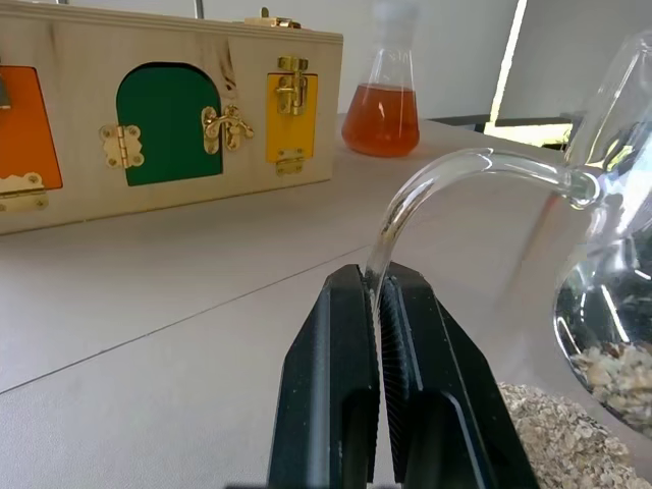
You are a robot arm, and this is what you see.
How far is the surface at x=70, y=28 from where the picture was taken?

0.205 m

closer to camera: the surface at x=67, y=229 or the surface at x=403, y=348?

The surface at x=403, y=348

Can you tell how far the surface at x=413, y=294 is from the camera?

0.077 m

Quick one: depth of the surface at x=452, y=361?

0.064 m

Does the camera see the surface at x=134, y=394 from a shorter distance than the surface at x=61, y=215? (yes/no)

Yes

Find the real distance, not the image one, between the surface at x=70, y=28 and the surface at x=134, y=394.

0.190 m

